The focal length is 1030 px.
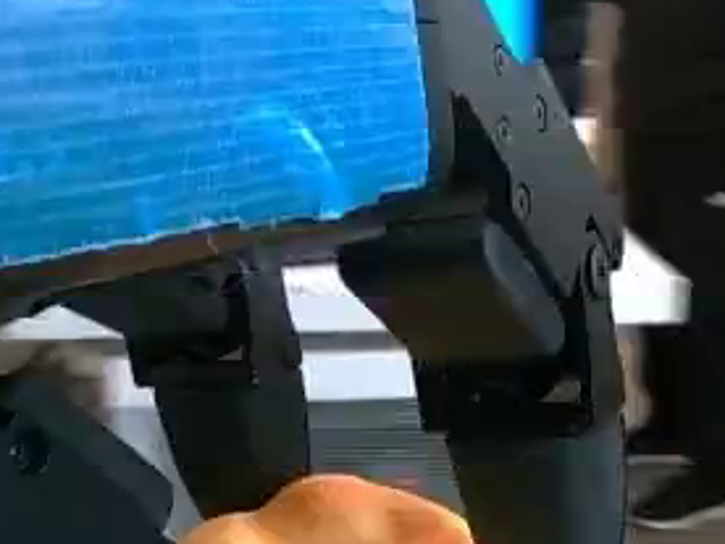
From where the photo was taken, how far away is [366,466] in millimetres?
1586

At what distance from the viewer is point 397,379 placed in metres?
1.16

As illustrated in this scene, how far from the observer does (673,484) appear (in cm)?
211.3

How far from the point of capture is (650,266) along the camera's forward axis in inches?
46.38

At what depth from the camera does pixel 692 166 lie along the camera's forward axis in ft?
5.97

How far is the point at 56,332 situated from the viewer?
1.13 meters
